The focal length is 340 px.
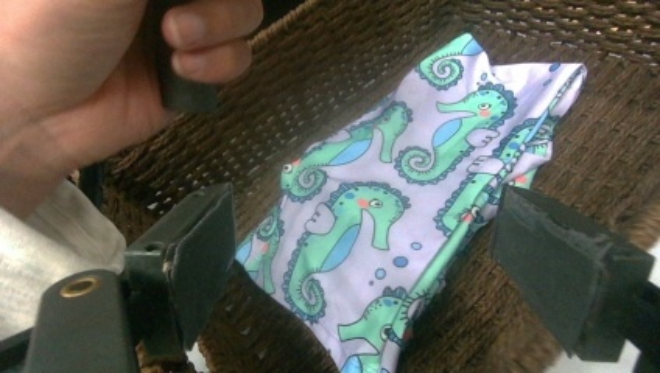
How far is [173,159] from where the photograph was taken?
271mm

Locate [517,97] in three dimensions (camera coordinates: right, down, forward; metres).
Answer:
(0.152, -0.072, 0.272)

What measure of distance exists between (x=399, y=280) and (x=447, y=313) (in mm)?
57

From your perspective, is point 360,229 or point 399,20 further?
point 399,20

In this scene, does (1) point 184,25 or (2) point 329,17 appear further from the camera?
(2) point 329,17

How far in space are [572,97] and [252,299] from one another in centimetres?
28.5

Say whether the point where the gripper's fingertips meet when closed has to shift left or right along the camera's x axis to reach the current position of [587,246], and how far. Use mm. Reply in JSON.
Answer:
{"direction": "right", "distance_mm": 40}

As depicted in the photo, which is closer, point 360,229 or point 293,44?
point 360,229

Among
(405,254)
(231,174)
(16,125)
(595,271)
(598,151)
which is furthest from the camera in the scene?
(231,174)

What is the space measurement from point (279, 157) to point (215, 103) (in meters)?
0.177

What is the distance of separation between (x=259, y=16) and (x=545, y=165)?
227 millimetres

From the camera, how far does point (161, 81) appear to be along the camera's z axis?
0.138 metres

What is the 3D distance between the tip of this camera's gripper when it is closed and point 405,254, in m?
0.096

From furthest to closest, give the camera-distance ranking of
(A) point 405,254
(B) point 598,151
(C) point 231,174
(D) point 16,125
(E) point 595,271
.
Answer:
1. (C) point 231,174
2. (B) point 598,151
3. (A) point 405,254
4. (D) point 16,125
5. (E) point 595,271

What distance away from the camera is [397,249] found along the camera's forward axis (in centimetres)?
19.9

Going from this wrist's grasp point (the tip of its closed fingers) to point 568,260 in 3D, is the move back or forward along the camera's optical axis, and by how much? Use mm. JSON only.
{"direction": "back", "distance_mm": 45}

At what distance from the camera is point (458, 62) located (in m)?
0.293

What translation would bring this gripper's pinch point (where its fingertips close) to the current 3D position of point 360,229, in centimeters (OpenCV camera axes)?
(1.1, 2.1, 10.3)

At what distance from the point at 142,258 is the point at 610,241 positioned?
8.6 cm

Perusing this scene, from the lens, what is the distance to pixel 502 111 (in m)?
0.271

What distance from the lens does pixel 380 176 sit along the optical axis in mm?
251

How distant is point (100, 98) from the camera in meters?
0.125

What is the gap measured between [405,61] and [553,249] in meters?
0.334

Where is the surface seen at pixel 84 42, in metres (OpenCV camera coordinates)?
(-0.076, -0.045, 0.104)

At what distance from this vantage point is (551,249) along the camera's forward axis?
71mm

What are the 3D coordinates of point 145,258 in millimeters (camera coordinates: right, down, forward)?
(-33, 13, 61)

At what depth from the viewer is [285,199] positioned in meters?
0.259
